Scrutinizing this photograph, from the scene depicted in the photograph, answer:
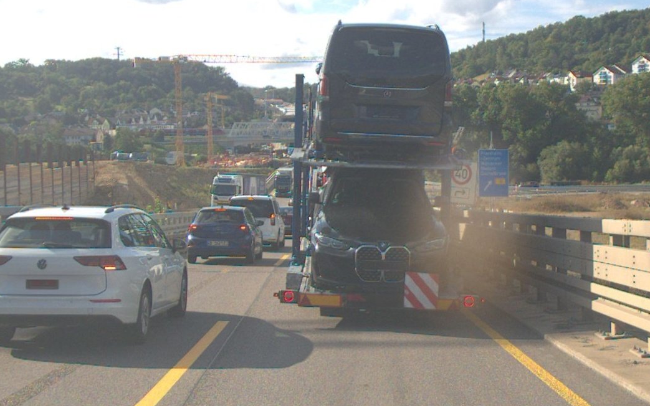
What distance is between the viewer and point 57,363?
32.2ft

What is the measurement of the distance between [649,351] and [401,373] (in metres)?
2.64

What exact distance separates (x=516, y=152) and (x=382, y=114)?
2169 inches

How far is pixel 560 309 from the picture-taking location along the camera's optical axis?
46.2 feet

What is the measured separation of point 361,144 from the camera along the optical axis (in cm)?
1315

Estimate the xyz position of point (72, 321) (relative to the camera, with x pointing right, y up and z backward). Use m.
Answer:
(-2.52, -1.12, -10.13)

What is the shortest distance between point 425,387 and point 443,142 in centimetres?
504

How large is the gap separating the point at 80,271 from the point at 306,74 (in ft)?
22.7

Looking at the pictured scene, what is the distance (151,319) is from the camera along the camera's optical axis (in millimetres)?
11359

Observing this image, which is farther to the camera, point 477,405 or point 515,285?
point 515,285

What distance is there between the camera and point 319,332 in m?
12.3

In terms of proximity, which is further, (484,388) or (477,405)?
(484,388)

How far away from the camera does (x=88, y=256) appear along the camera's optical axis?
1014 cm

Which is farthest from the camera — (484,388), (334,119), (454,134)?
(454,134)

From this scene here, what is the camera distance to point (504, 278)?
19.3 metres

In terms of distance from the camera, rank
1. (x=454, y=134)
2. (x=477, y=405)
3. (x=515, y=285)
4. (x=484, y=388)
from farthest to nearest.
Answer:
1. (x=515, y=285)
2. (x=454, y=134)
3. (x=484, y=388)
4. (x=477, y=405)

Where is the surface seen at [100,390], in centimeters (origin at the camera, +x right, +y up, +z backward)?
(-185, -147, -834)

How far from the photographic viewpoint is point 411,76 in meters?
12.9

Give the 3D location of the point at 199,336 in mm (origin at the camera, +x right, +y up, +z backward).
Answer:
(-1470, -1494, -11834)

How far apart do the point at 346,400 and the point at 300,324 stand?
16.3 ft

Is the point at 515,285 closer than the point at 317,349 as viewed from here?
No

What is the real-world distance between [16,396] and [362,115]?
622cm

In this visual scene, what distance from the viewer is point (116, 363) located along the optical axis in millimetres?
9801
